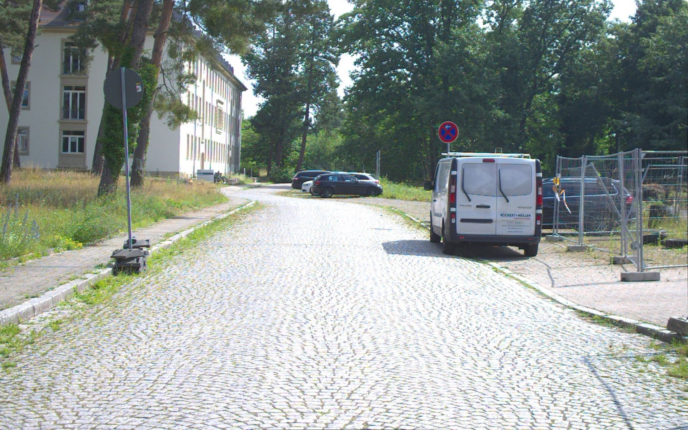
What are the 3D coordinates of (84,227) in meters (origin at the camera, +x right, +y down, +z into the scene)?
(-4.71, 0.31, 22.45)

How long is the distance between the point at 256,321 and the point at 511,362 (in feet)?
9.64

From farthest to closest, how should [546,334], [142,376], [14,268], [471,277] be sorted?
1. [471,277]
2. [14,268]
3. [546,334]
4. [142,376]

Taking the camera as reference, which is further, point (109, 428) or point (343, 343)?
point (343, 343)

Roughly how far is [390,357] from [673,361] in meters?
2.55

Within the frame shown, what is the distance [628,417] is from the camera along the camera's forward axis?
26.6 feet

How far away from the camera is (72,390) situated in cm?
848

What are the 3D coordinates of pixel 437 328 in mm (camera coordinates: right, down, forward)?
(950, 1165, 12217)

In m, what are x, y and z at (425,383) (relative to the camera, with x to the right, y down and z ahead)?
(0.61, 1.25, 8.99)

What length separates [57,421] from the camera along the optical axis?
24.4 ft

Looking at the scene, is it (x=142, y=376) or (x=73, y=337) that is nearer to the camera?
(x=142, y=376)

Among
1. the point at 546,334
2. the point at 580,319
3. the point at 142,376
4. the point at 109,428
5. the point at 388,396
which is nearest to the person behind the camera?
the point at 109,428

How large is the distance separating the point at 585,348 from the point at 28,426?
5724mm

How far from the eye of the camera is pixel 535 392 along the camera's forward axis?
879cm

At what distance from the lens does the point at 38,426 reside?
289 inches

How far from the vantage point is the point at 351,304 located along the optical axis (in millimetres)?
13927

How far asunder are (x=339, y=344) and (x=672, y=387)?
2.87m

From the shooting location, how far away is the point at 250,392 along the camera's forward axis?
8454mm

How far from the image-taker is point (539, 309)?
14.6m

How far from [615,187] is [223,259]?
8272 millimetres

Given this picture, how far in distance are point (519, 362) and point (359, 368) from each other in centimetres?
158

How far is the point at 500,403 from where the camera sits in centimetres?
828

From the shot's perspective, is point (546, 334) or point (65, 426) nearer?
point (65, 426)
